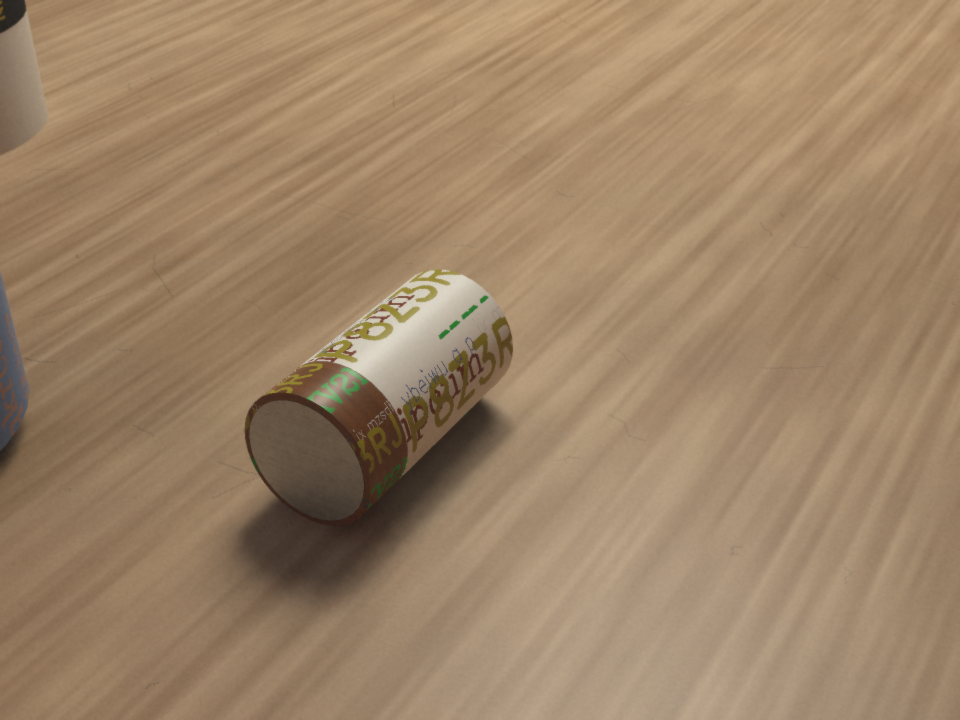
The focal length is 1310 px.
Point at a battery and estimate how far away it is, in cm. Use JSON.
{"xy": [378, 397], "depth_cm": 27.4}
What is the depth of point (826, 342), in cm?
34.3
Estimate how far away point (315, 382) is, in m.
0.271
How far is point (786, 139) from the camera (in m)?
0.457
